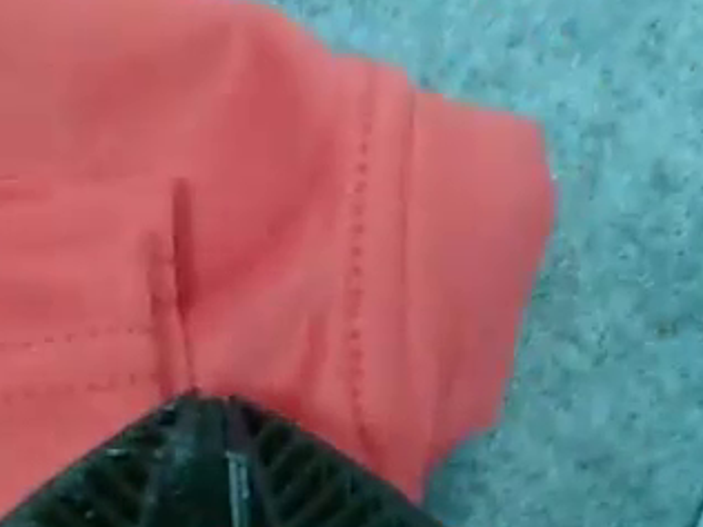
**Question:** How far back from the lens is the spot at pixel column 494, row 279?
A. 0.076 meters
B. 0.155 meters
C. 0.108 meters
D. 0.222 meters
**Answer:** B

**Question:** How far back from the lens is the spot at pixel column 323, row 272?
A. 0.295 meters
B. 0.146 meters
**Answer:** B

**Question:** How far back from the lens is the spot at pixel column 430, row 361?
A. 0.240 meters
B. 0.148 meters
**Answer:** B

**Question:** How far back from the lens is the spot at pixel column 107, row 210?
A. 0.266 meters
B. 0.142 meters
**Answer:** B

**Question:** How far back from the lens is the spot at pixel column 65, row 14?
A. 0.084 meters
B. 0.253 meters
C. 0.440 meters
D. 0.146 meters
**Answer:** D

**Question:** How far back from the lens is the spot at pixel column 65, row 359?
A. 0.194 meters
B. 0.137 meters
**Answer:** B

